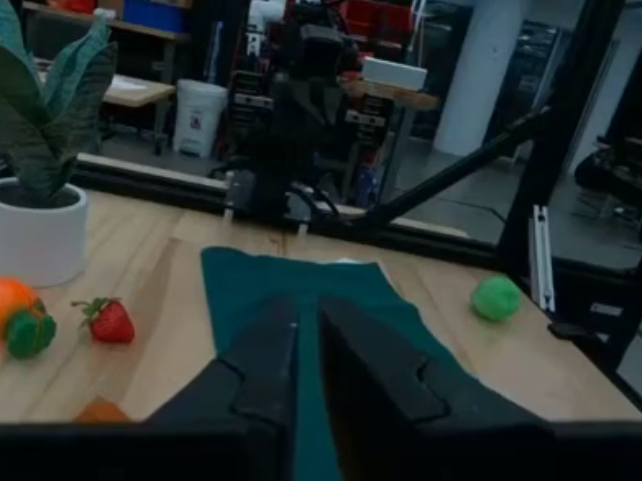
Query: Which is the far one, point (450,145) or point (261,183)?
Result: Point (450,145)
Query: Can you tell me which is farther away, point (245,240) or point (352,478)?
Result: Point (245,240)
Query: Compare point (453,12) with point (178,325): which one is closer to the camera?
Result: Point (178,325)
